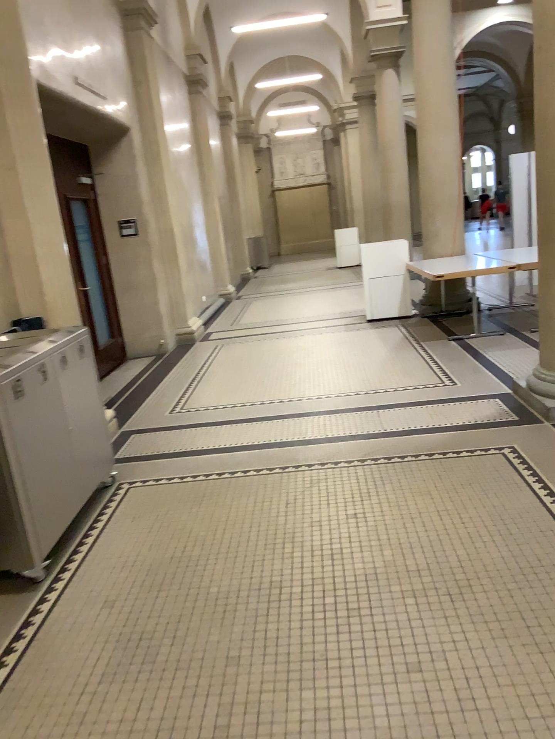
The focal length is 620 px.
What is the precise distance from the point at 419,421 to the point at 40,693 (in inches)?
113

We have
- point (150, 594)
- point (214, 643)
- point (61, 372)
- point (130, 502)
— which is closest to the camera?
point (214, 643)

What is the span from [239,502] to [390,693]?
1.58 m

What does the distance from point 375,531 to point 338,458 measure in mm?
916

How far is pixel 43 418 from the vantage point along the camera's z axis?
295 cm

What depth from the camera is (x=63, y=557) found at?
9.86 feet

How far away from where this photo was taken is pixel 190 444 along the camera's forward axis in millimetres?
4359

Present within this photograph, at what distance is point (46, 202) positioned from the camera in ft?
13.4

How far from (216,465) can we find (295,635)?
177 centimetres

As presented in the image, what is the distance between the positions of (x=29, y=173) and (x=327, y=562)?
3065 millimetres

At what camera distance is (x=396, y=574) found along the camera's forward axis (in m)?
2.56

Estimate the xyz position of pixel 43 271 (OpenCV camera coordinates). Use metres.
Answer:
(-1.56, -0.60, 4.12)

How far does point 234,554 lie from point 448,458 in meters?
1.45

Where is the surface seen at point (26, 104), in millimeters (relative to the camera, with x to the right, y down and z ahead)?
(-1616, -1665, 3984)

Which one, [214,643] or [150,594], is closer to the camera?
[214,643]

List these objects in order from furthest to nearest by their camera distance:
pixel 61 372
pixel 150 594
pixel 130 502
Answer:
pixel 130 502, pixel 61 372, pixel 150 594

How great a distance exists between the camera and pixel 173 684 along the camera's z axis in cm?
211

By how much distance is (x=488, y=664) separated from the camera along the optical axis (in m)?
2.01

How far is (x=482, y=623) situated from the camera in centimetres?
220

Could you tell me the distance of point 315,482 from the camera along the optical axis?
3.54 meters

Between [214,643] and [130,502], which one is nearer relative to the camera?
[214,643]

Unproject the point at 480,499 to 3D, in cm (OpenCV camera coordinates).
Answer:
(101, 69, 307)
